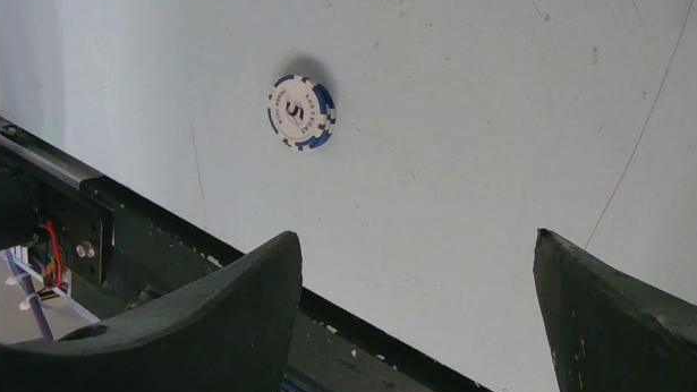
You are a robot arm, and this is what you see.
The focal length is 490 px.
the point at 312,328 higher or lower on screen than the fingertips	Lower.
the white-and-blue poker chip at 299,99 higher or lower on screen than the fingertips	Higher.
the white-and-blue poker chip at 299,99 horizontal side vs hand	Left.
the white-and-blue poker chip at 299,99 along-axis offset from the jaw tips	12.6cm.
